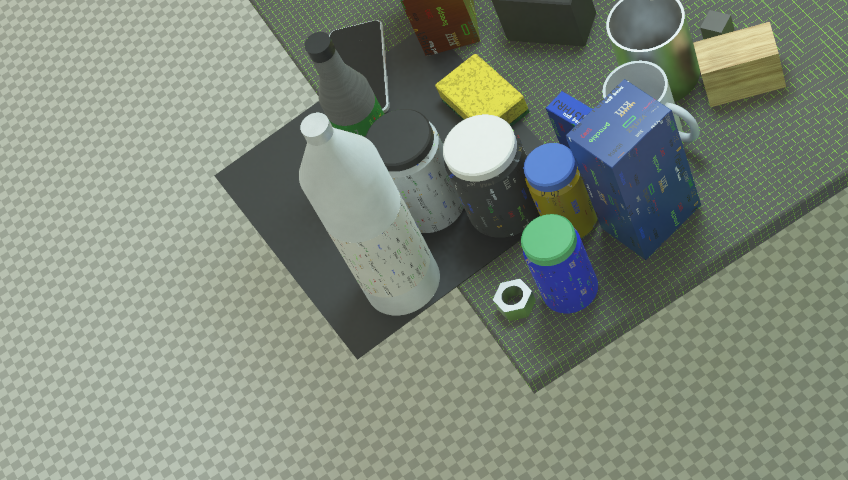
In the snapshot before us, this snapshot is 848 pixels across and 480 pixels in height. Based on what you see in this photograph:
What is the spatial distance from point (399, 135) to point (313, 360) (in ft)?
3.18

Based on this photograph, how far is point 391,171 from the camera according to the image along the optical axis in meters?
2.22

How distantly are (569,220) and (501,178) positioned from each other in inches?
3.60

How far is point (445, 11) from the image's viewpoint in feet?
7.88

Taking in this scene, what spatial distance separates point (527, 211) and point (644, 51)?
220mm

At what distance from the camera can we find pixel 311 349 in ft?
10.34

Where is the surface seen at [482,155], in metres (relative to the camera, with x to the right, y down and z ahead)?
(0.064, -0.092, 2.199)

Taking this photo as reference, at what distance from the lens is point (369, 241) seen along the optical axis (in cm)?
214.9

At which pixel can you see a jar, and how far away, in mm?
[559, 263], 2134 mm

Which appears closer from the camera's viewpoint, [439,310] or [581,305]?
[581,305]

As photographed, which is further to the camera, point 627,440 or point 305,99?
point 305,99

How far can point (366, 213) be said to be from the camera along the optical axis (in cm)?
211.3

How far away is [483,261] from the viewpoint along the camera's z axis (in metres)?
2.28

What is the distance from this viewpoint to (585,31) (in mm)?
2400

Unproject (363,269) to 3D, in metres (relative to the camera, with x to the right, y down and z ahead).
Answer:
(-0.066, 0.032, 2.198)

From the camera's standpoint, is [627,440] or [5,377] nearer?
[627,440]

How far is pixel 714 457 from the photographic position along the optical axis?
2857 mm

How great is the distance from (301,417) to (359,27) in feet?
2.60
